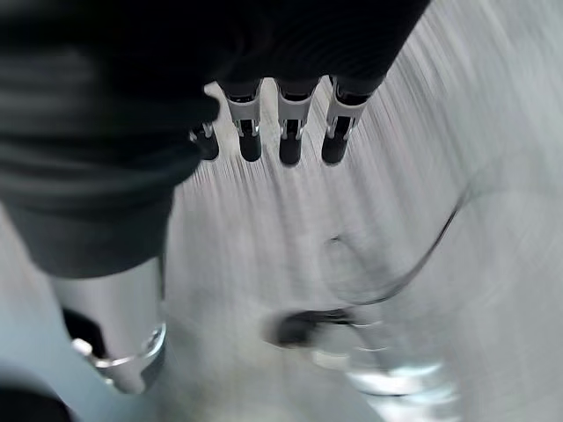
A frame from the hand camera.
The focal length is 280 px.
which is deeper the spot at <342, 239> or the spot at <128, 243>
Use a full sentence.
Between the spot at <342, 239> and the spot at <128, 243>, the greater distance from the camera belongs to the spot at <342, 239>.
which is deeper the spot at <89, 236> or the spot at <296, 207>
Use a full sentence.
Between the spot at <89, 236> and the spot at <296, 207>, the greater distance from the camera belongs to the spot at <296, 207>.
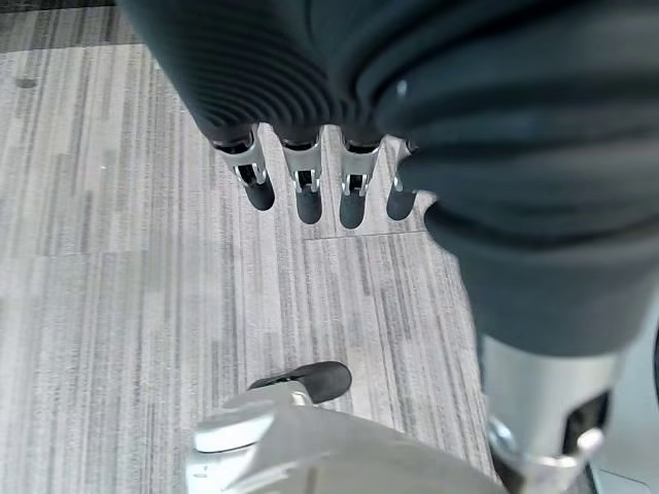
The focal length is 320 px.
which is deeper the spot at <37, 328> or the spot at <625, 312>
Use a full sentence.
Between the spot at <37, 328> and the spot at <625, 312>, the greater distance from the camera belongs to the spot at <37, 328>.
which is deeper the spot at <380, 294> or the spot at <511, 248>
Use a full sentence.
Between the spot at <380, 294> and the spot at <511, 248>, the greater distance from the camera belongs to the spot at <380, 294>.
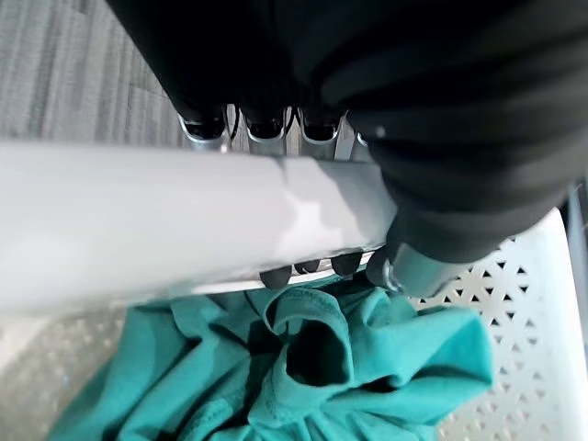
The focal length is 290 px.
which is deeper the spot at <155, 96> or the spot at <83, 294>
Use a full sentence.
Between the spot at <155, 96> and the spot at <83, 294>, the greater distance from the camera belongs to the spot at <155, 96>.
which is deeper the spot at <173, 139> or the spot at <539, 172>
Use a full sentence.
Between the spot at <173, 139> and the spot at <539, 172>, the greater distance from the camera belongs to the spot at <173, 139>.
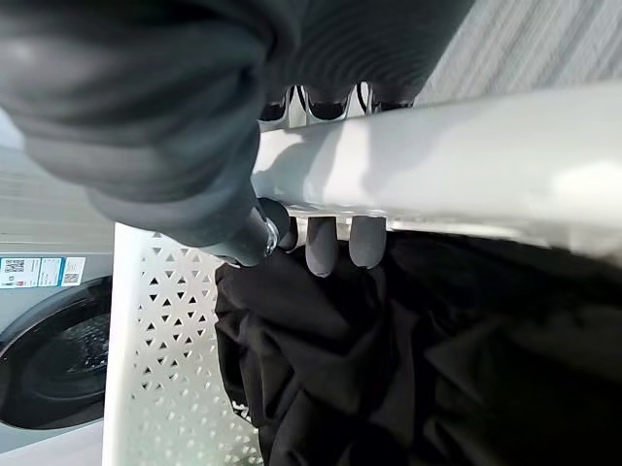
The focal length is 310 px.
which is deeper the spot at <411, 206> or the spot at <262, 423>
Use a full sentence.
Between the spot at <411, 206> and the spot at <262, 423>, the greater distance from the camera belongs to the spot at <262, 423>.
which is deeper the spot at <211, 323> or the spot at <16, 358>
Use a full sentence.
Between the spot at <211, 323> and the spot at <16, 358>, the greater distance from the camera belongs to the spot at <16, 358>.
